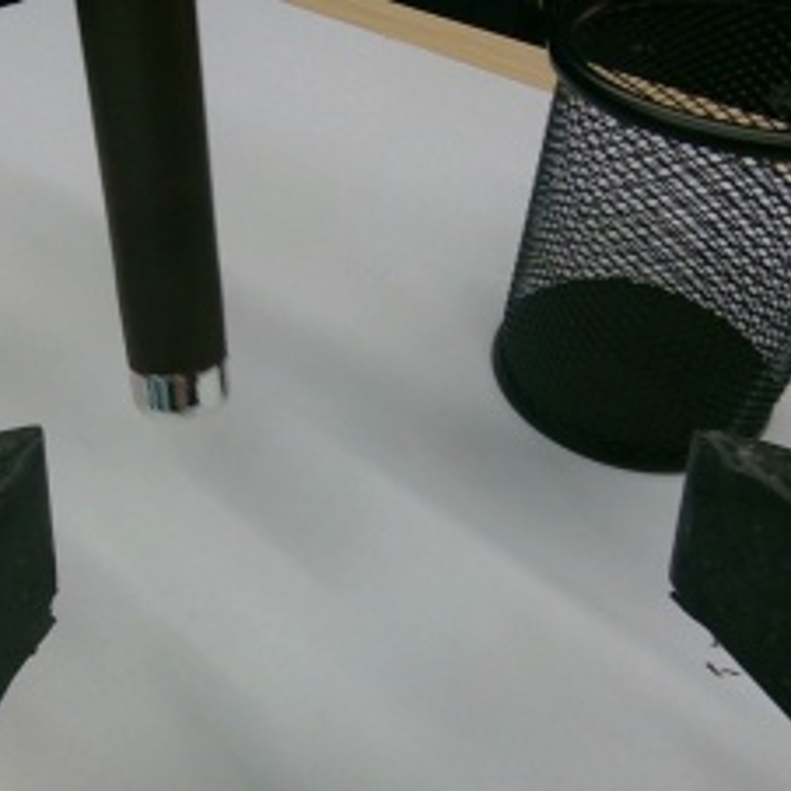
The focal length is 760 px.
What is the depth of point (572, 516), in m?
0.200
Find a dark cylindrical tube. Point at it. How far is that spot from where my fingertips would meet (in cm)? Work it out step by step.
Where the fingertips would meet: pixel (359, 463), depth ≈ 11.2 cm
Dark cylindrical tube: pixel (169, 369), depth ≈ 13.6 cm
Ahead = object depth − fingertip depth = 13.6 − 11.2 = 2.4 cm
Right of the fingertips ≈ -3.2 cm
Down from the fingertips ≈ -1.5 cm
Total distance = √(ahead² + right² + down²) = √(2.4² + (-3.2)² + (-1.5)²) = 4.3 cm
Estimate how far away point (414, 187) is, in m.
0.317
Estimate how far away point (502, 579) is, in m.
0.187
